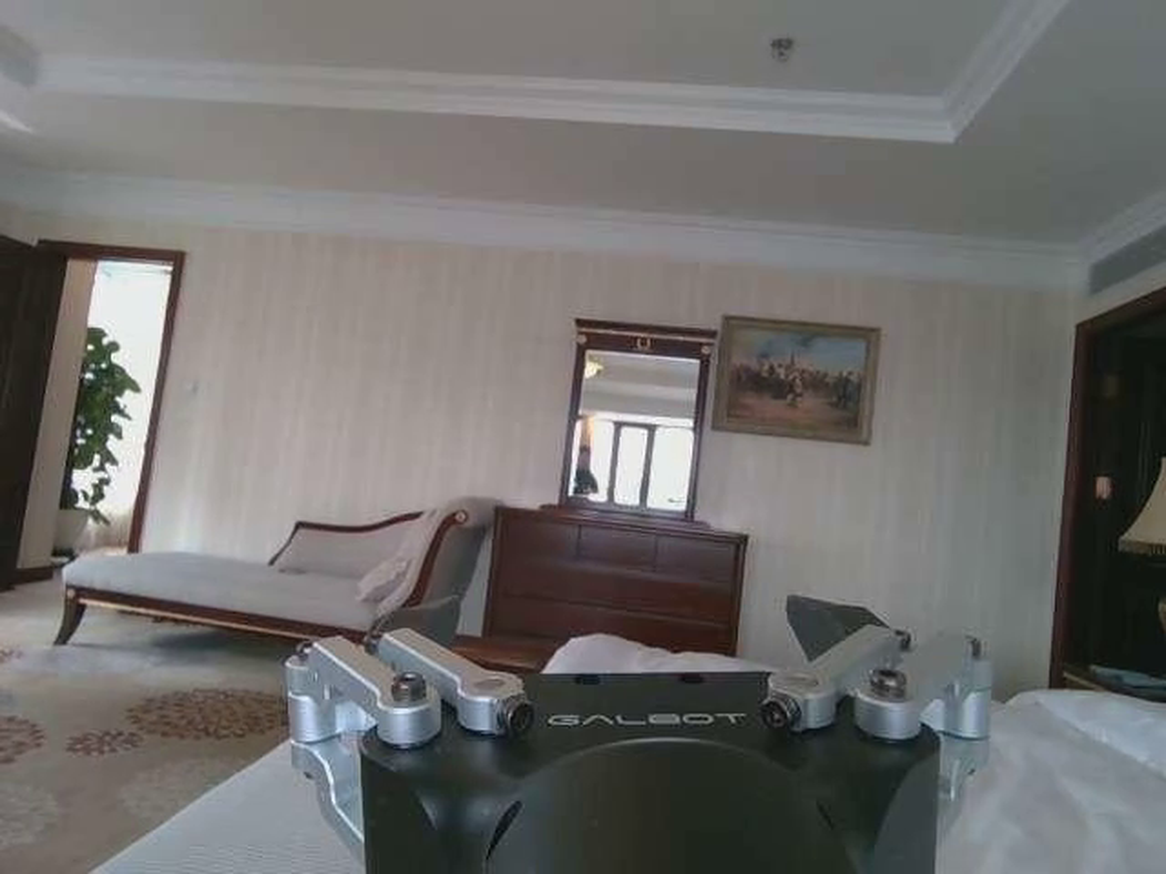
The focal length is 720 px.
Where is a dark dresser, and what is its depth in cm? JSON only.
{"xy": [572, 572], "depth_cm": 321.7}
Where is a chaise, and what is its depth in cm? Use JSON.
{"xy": [350, 581], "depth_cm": 342.1}
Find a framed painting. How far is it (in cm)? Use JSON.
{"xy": [791, 377], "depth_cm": 362.7}
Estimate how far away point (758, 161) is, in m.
3.031
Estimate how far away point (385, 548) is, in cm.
363.7
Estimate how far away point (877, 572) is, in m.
3.517
